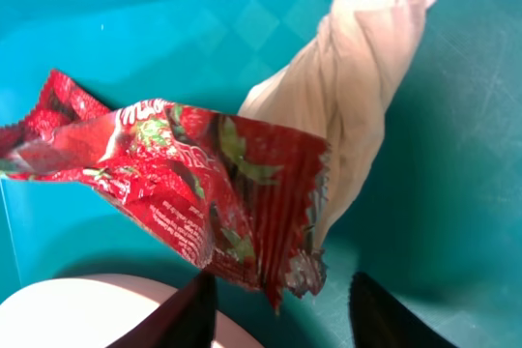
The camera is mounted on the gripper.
**Question:** In this picture, the teal tray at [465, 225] is left of the gripper or right?
**Answer:** Right.

**Question:** wrist camera vertical offset from the gripper axis to the white plate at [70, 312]
**Answer:** It's 3.6 cm down.

**Question:** Say whether I should move up or down, in my camera's view, to point at the teal tray.
**Answer:** I'd say up.

**Question:** In the direction the gripper is pointing, how far off is the teal tray?
**Answer:** 0.6 cm more.

**Question:** What's the forward offset of the white plate from the fingertips along the tool axis?
**Answer:** 2.1 cm forward.

**Question:** left or right of the gripper, the white plate?
**Answer:** My answer: left.

